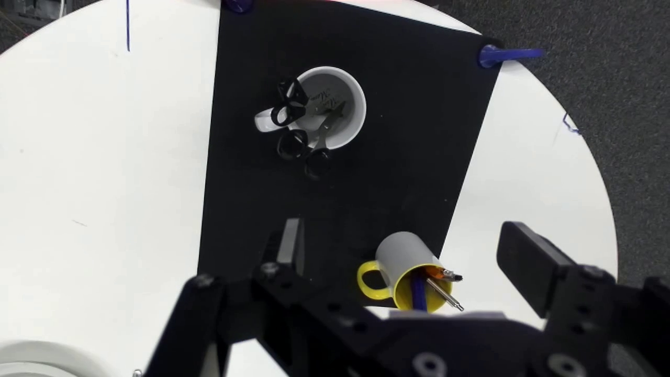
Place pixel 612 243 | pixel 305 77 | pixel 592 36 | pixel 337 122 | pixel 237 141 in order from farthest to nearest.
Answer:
pixel 592 36 → pixel 612 243 → pixel 237 141 → pixel 337 122 → pixel 305 77

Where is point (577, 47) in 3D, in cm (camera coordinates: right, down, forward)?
(85.2, -48.3, 123.3)

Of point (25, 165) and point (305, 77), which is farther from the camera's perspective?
point (25, 165)

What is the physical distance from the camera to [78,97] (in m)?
0.446

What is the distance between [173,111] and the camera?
46.3 centimetres

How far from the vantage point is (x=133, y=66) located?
44.2 cm

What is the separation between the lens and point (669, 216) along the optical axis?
150.0 cm

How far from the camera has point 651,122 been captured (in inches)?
53.20

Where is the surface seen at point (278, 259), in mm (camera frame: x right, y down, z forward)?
(-18, 25, 123)

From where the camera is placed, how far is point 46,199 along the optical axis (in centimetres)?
48.2

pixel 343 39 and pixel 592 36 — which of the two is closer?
pixel 343 39

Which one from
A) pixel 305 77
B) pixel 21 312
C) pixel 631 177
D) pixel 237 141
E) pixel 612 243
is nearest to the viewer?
pixel 305 77

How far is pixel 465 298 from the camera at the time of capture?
60.7 centimetres

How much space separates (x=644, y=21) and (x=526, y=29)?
423 mm

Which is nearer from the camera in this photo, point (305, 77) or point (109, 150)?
point (305, 77)

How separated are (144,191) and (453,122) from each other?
1.446 feet

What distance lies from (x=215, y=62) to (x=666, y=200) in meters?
1.848

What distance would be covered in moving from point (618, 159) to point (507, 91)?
124.2 centimetres

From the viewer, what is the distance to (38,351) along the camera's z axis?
55.3cm

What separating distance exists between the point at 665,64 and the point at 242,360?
167.9 centimetres

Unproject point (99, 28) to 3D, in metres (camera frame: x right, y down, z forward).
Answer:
(-0.273, -0.189, 0.425)

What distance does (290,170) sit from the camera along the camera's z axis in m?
0.504

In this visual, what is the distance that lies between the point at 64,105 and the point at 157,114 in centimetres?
11.0
